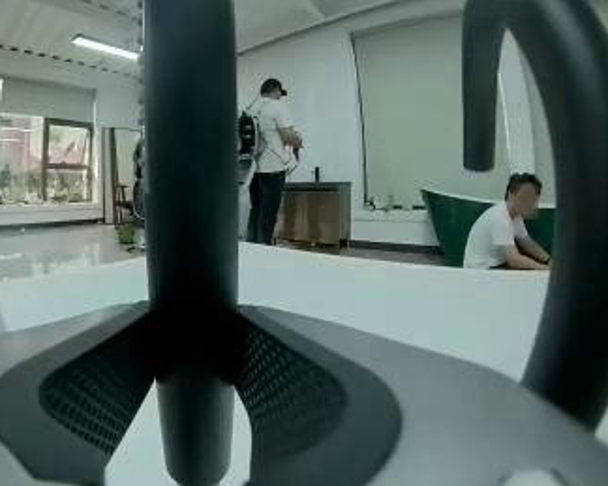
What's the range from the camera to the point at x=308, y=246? In this image, the depth of the point at x=308, y=246 is roughly 3.38 m.
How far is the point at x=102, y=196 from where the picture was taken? The camera's distance to the point at x=102, y=196 comes out to 4.10 m.
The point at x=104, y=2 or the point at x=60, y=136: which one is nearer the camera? Out of the point at x=104, y=2 and the point at x=60, y=136, closest to the camera is the point at x=104, y=2.
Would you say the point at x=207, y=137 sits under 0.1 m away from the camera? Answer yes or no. Yes
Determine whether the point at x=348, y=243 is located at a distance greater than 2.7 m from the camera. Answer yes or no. Yes
